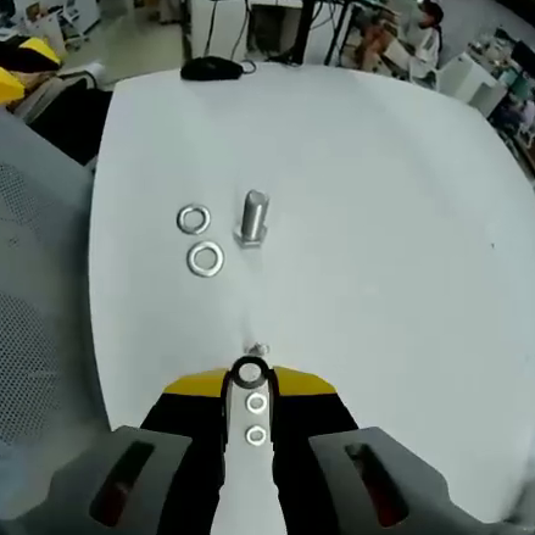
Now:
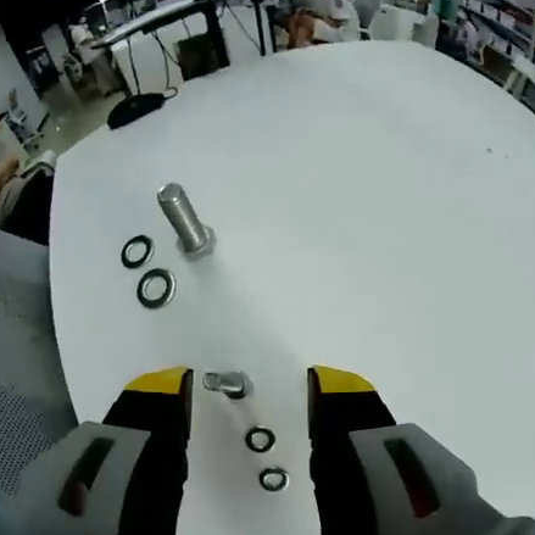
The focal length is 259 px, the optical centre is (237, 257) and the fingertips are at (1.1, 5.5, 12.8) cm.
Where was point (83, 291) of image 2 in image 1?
[128, 237]
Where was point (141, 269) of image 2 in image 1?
[194, 238]
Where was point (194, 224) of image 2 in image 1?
[258, 224]
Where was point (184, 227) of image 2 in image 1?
[251, 224]
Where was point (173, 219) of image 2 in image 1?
[246, 216]
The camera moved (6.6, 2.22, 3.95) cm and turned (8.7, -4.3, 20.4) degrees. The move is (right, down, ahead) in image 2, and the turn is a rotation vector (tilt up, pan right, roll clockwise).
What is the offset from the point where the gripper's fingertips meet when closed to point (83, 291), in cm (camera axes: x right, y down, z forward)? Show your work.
Same point in image 1: (128, 237)
Lens distortion: too large to triangulate
Depth ~ 22.9 cm
Right of the camera ~ -15.8 cm
Down from the camera ~ 3.6 cm
From the fingertips = (right, down, depth) - fingertips = (-15.8, 3.6, 22.9) - (1.1, 5.5, 12.8) = (-16.9, -1.9, 10.1) cm
Between the fingers? no
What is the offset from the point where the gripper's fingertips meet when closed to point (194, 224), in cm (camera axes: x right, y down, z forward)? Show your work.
Same point in image 1: (258, 224)
Lens distortion: small
Corrected for the turn = (258, 224) rotated by (-8.7, 4.3, -20.4) degrees = (271, 254)
Disparity in x = 271 - 194 = 77 px
Pixels from centre = 271 - 237 = 34 px
Depth = (focal length * move right - pixels from centre * move ahead) / disparity = (259 * 6.6 - 34 * 3.95) / 77 = (1709.4 - 134.3) / 77 = 1575.1 / 77 = 20.5 cm
Right of the camera = (x - centre x) * depth / focal length = (194 - 237) * 20.5 / 259 = -3.4 cm
Down from the camera = (y - centre y) * depth / focal length = (224 - 257) * 20.5 / 259 = -2.6 cm
From the fingertips = (right, down, depth) - fingertips = (-3.4, -2.6, 20.5) - (1.1, 5.5, 12.8) = (-4.5, -8.1, 7.7) cm
Between the fingers? no
